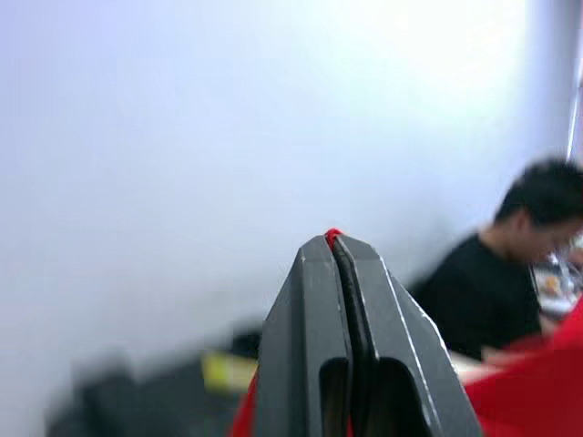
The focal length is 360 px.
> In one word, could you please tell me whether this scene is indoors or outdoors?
Indoors
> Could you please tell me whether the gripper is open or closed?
The gripper is closed.
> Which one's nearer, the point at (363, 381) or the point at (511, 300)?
The point at (363, 381)
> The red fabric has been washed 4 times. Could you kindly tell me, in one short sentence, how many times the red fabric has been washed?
The red fabric has been washed 4 times.
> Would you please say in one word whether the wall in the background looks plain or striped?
Plain
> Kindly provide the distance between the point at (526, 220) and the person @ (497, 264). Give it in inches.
Around 5.4 inches
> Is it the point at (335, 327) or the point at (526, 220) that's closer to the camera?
The point at (335, 327)
